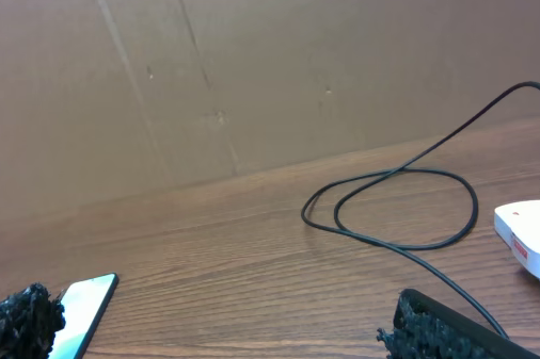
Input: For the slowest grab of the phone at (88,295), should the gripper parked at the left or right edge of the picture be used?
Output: Right
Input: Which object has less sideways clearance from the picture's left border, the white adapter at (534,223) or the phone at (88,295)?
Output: The phone
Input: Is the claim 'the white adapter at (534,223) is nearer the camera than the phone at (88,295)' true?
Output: Yes
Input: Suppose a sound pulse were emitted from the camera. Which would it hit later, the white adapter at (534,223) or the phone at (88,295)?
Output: The phone
